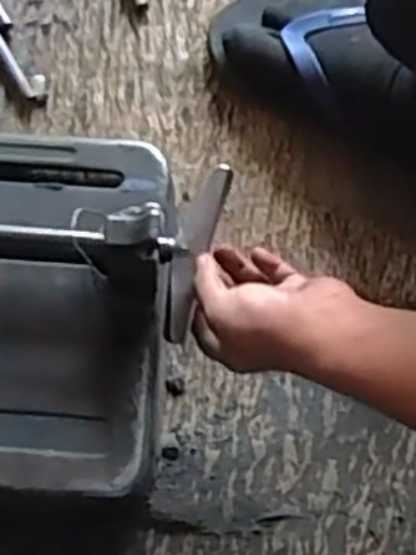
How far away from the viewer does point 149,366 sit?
1.825 ft

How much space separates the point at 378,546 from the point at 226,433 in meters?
0.135

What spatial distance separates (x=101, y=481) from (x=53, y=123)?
0.303 meters

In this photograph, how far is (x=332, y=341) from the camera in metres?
0.440

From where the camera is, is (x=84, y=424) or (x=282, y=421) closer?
(x=84, y=424)

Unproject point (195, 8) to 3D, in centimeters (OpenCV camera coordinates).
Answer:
(-1.1, -22.5, 72.0)

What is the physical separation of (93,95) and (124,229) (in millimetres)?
213

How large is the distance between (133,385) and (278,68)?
28.1 cm

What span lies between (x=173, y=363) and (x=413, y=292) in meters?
0.194

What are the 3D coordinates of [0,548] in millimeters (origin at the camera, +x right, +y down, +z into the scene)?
(-148, 193, 580)

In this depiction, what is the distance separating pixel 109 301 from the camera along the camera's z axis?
0.568m

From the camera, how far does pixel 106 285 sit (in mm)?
569

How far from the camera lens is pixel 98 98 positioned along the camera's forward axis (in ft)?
2.276

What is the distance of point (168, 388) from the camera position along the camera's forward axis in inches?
24.59

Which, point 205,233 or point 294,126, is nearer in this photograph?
point 205,233

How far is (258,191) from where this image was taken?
676mm

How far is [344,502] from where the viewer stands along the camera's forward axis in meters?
0.607

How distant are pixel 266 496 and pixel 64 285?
21.1 cm

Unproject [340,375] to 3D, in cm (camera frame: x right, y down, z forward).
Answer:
(6.8, 5.1, 43.4)

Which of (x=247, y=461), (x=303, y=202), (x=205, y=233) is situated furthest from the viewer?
(x=303, y=202)

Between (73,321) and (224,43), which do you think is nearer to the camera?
(73,321)

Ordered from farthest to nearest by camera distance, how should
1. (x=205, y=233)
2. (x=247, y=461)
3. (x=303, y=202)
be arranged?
(x=303, y=202) > (x=247, y=461) > (x=205, y=233)

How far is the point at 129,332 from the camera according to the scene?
561 mm
